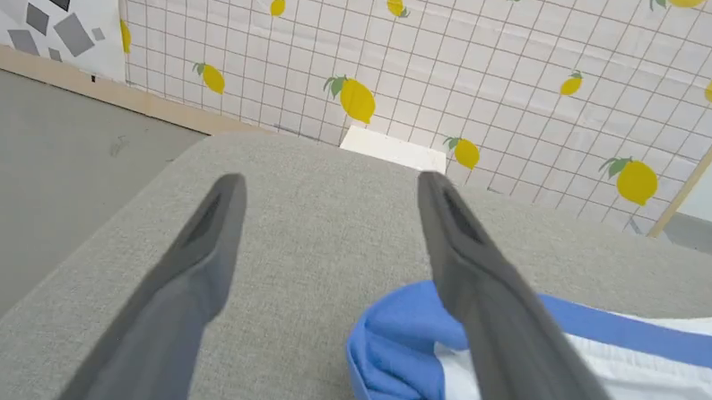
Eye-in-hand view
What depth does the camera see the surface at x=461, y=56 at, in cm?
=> The surface at x=461, y=56 sits about 87.4 centimeters away.
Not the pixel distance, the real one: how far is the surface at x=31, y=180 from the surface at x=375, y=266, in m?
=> They're about 0.864 meters apart.
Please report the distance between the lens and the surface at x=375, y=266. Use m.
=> I'd estimate 0.333 meters.
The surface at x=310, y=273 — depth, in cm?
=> Somewhere near 31.5 centimeters.
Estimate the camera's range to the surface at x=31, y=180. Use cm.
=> About 85.2 centimeters from the camera.
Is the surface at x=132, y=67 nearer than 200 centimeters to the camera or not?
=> Yes
